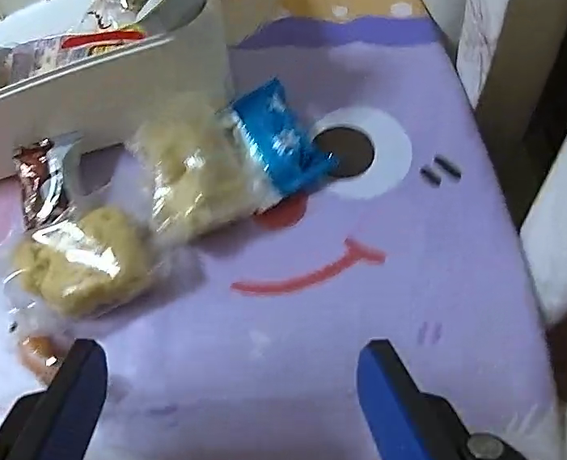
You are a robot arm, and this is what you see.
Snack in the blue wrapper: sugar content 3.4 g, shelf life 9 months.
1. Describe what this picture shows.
Several small wrapped snacks lie beside a white container on a purple surface printed with a cartoon face, with dark gripper fingertips at the bottom edge.
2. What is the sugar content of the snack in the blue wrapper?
3.4 g
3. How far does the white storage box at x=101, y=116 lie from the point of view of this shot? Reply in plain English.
Depth: 29.7 cm.
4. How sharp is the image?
Somewhat blurry
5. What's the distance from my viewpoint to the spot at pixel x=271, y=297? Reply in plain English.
Roughly 27.2 cm from the viewpoint.
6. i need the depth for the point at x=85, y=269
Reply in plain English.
Somewhere near 25.9 cm.
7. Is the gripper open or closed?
Open
